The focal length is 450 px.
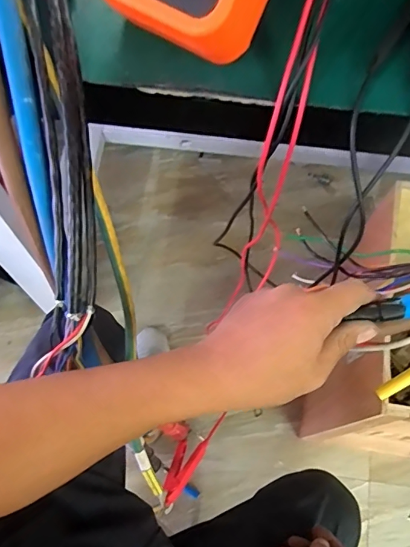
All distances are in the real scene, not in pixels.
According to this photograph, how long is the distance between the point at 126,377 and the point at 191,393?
42mm

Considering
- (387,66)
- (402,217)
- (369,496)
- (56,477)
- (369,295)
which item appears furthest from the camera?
(369,496)

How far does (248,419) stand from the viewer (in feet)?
3.462

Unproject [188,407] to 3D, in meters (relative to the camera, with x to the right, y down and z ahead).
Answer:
(-0.010, 0.085, 0.274)

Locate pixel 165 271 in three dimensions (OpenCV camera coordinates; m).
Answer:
(-0.107, 0.004, 1.208)

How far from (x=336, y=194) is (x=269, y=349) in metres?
1.131

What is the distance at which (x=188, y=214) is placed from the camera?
130.3cm

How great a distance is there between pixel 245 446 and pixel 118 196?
74.4 centimetres

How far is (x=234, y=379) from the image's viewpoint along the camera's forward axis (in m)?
0.275

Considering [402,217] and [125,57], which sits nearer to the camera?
[125,57]

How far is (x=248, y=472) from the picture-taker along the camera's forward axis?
3.284 feet

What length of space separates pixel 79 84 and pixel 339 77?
0.171 metres

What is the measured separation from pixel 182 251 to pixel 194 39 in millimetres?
958

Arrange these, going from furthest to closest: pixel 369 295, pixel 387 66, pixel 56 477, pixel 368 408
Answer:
pixel 368 408, pixel 387 66, pixel 369 295, pixel 56 477

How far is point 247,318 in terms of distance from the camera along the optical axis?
295mm

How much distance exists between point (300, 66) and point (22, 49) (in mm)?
177

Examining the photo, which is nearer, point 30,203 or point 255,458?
point 30,203

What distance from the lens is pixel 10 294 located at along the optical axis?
1.229 metres

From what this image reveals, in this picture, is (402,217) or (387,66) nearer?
(387,66)

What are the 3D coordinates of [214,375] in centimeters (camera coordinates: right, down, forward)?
(0.6, 6.5, 27.6)

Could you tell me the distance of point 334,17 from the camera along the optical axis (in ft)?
1.178

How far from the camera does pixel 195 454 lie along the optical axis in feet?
1.455

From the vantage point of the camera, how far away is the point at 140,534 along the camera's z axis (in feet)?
1.422
